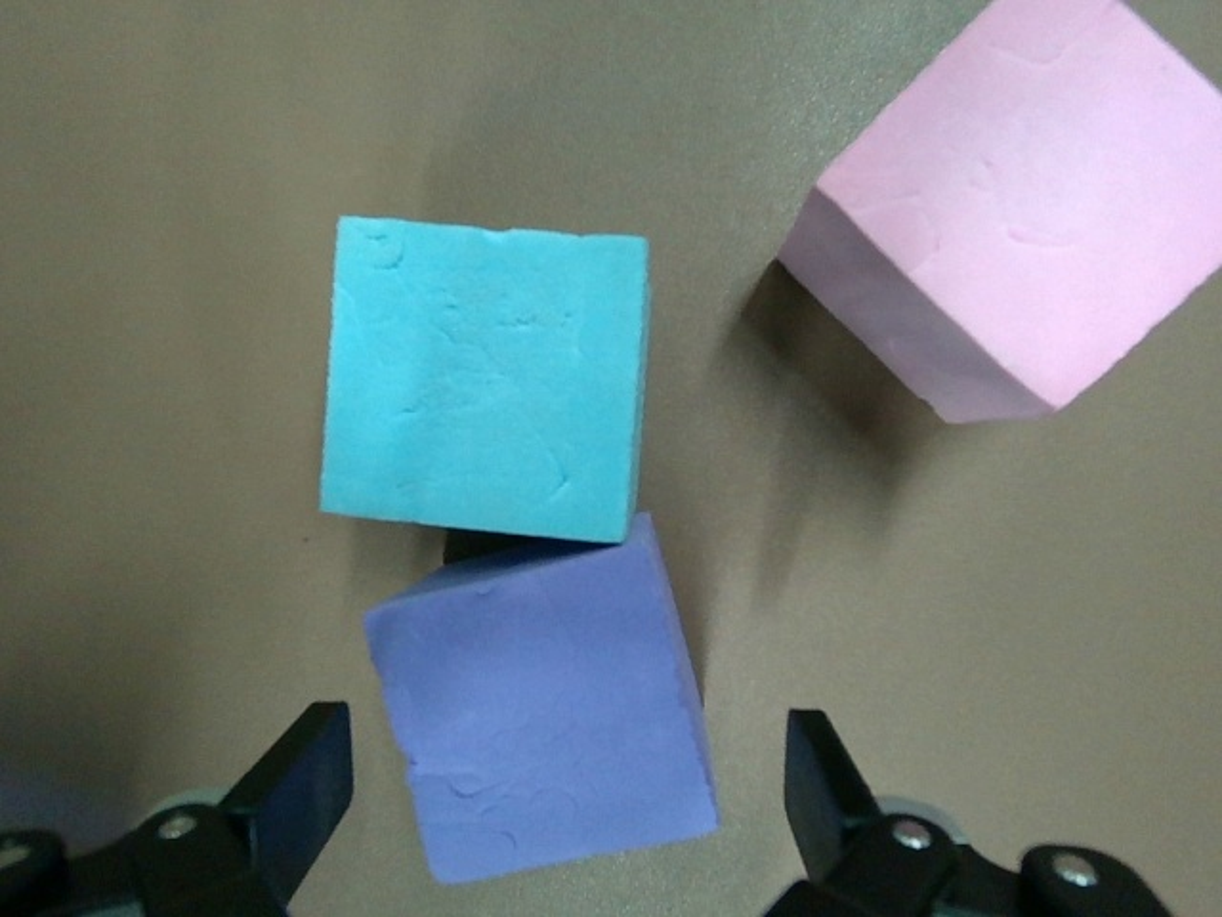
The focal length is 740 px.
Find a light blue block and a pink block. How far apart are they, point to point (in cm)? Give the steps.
Light blue block: at (485, 383), depth ≈ 14.4 cm
Pink block: at (1020, 218), depth ≈ 13.6 cm
Difference in the image plane ≈ 10.4 cm
Depth difference = 14.4 - 13.6 = 0.8 cm
Distance = √(difference in the image plane² + depth difference²) = √(10.4² + 0.8²) = 10.4 cm
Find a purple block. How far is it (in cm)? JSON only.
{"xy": [531, 663], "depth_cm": 14.6}
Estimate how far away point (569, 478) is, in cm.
14.4
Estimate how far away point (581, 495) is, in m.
0.144
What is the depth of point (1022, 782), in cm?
19.8
